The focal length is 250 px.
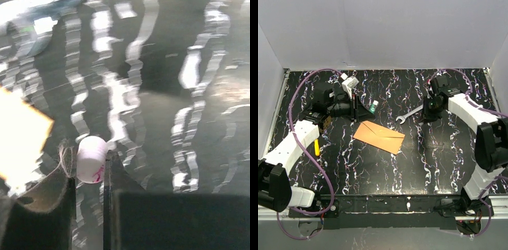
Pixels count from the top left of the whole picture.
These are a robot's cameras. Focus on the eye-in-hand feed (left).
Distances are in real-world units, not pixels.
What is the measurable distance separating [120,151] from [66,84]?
7.9 centimetres

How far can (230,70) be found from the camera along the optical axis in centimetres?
17.7

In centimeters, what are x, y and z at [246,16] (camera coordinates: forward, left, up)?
(15.9, -7.7, 6.9)

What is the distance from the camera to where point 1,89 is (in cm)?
23.1

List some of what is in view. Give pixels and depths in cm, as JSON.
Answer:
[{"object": "small white cap", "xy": [91, 159], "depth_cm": 13.1}]

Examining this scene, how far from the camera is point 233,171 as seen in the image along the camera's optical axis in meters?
0.215

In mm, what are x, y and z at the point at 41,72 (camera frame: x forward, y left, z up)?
(213, 74, 47)

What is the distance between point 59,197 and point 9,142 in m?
0.218

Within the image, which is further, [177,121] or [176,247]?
[177,121]

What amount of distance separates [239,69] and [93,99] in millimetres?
114

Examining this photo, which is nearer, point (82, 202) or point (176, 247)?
point (176, 247)

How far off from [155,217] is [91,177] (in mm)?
112

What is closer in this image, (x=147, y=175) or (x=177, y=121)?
(x=177, y=121)

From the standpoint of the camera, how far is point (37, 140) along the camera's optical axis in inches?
9.88

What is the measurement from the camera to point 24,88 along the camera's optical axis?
0.740 ft

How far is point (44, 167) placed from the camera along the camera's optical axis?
0.270m

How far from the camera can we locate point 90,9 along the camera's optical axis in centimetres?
17.8

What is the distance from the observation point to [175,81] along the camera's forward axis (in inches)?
7.47
